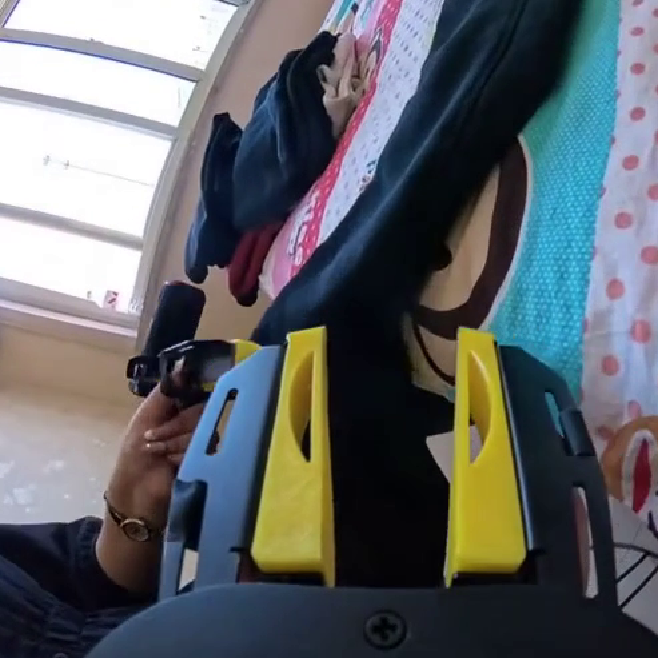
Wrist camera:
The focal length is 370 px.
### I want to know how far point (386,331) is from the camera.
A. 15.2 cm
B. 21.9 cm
B.

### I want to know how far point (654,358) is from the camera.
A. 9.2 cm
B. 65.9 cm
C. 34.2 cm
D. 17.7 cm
A.

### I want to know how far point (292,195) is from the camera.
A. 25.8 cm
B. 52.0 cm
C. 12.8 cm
B.

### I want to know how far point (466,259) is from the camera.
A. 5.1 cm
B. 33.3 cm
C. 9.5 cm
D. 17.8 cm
D.

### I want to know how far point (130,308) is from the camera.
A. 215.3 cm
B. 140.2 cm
B.

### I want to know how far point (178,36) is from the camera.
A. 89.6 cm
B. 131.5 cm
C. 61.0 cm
B.

